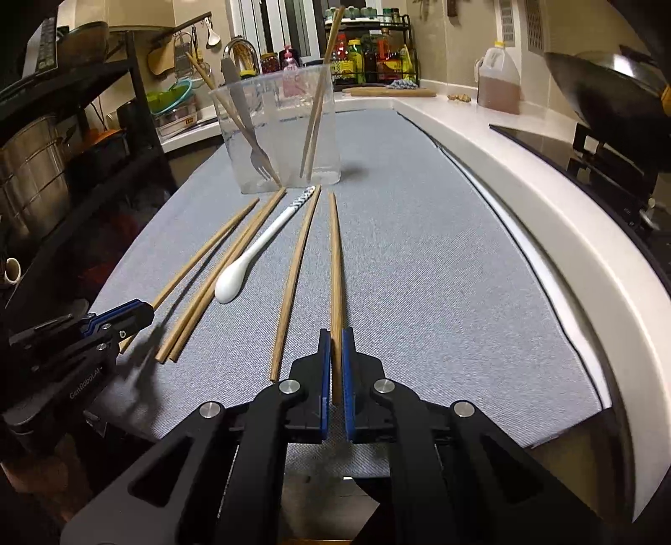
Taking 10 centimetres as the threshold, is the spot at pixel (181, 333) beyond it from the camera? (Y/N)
Y
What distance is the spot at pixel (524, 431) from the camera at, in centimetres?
9.3
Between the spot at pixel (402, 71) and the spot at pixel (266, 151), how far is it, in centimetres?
101.3
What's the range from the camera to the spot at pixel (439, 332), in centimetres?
15.2
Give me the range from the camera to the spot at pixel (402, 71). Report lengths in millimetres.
851
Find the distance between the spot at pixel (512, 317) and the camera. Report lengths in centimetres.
14.8
